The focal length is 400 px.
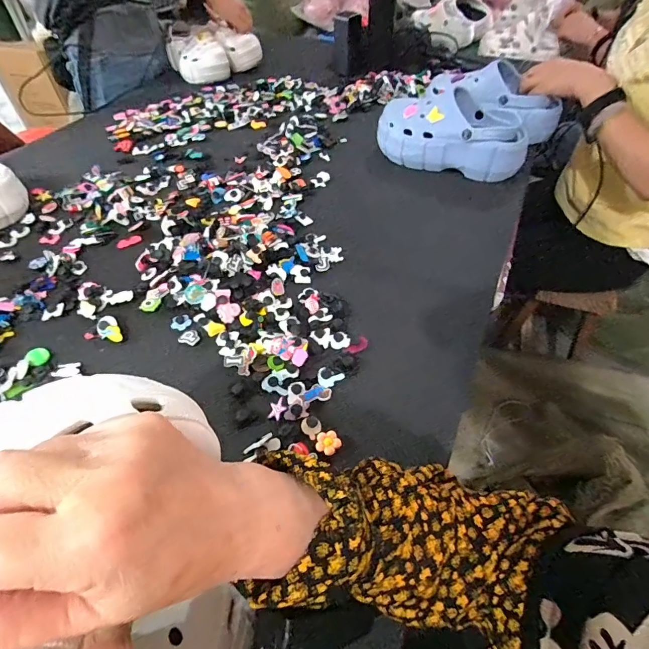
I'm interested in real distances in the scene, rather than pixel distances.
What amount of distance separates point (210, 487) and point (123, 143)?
2.720 feet

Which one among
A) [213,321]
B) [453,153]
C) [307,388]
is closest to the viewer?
[307,388]

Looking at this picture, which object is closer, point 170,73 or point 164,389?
point 164,389

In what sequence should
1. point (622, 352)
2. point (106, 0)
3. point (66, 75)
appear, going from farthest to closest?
point (622, 352)
point (66, 75)
point (106, 0)

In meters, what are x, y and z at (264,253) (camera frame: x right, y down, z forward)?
(-0.082, -0.098, 0.548)

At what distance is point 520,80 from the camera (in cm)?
74.7

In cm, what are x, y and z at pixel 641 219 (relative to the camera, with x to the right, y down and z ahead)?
(62.5, -20.6, 78.6)

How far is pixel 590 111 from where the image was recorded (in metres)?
0.692

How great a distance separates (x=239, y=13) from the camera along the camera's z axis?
3.522 feet

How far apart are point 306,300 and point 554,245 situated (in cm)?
132.4

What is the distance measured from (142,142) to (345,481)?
0.849 meters

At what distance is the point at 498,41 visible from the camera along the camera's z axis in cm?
136.2

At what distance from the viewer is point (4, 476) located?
0.146 m

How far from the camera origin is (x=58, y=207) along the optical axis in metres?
0.666

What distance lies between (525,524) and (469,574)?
0.160 ft

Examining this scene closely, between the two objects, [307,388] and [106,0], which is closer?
[307,388]

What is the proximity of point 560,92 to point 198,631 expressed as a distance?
3.011 feet

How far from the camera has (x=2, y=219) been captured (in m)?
0.631

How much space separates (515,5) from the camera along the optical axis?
1674mm

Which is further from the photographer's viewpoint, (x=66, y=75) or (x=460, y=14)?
(x=460, y=14)

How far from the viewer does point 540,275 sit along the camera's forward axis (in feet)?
5.162

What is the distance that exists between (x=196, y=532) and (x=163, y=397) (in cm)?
9.9

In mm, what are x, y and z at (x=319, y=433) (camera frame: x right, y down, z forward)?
(-5, 107, 390)
